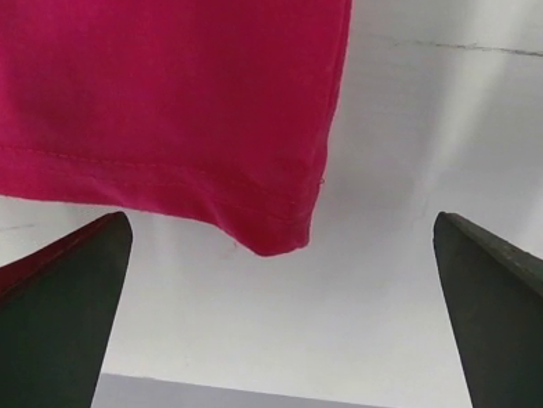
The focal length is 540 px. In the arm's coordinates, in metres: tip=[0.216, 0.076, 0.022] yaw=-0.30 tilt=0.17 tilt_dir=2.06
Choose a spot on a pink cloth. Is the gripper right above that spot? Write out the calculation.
Pink cloth: pixel (94, 13)
Going straight down, the gripper lands at: (282, 215)
Error right in the image ≈ -0.043 m
Error up in the image ≈ 0.056 m
Image right, in the arm's axes = (cos(yaw), sin(yaw)) = (cos(-0.30), sin(-0.30)) = (0.955, -0.296)
Image up, in the arm's axes = (-sin(yaw), cos(yaw)) = (0.296, 0.955)
Move = error right · image right + error up · image up = -0.043 · (0.955, -0.296) + 0.056 · (0.296, 0.955) = (-0.024, 0.066) m
New position = tip + move = (0.216, 0.076) + (-0.024, 0.066) = (0.192, 0.142) m
Distance to move = √((-0.024)² + 0.066²) = 0.070 m
Lined up (within 0.02 m)? 0.070 ≥ 0.02, so no
